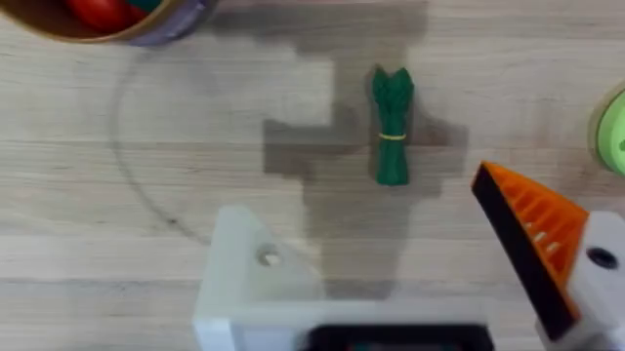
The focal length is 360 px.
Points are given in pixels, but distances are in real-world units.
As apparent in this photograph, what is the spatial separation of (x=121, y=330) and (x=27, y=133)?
0.204 meters

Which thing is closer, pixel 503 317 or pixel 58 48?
pixel 58 48

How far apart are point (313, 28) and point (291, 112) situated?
0.073 m

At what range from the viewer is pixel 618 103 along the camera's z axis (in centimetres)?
31.3

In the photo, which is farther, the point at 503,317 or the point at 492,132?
the point at 503,317

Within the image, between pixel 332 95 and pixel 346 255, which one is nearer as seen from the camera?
pixel 332 95

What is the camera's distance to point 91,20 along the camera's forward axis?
25.6cm

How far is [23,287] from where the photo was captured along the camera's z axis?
340mm

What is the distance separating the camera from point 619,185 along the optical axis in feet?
1.084

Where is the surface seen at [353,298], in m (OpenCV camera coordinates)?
(0.043, 0.118, 0.349)

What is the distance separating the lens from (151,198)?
32.6 cm

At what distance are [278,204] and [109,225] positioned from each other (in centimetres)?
15.8

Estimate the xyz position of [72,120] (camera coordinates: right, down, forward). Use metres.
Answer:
(-0.211, -0.052, 0.316)

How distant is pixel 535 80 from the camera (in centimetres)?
31.3

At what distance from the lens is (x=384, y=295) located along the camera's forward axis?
0.349 m

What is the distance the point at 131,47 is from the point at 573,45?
1.254 ft

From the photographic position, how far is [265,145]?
32.0 cm

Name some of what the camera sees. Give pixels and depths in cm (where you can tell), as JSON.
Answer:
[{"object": "holder", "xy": [256, 283]}, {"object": "vegetable", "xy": [393, 124], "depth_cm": 30.2}]
